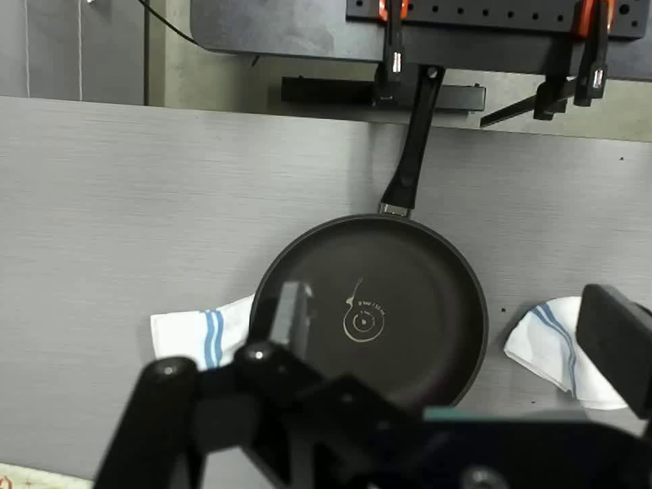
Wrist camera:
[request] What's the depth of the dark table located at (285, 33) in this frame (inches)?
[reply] approx. 25.2in
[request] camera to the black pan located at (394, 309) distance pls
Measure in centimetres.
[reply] approx. 70.4cm
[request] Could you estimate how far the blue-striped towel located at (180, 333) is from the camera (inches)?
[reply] approx. 27.3in
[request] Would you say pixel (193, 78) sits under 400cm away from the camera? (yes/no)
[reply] yes
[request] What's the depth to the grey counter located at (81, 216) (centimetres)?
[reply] approx. 69.7cm
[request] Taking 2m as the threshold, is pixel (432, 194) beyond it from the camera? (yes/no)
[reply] no
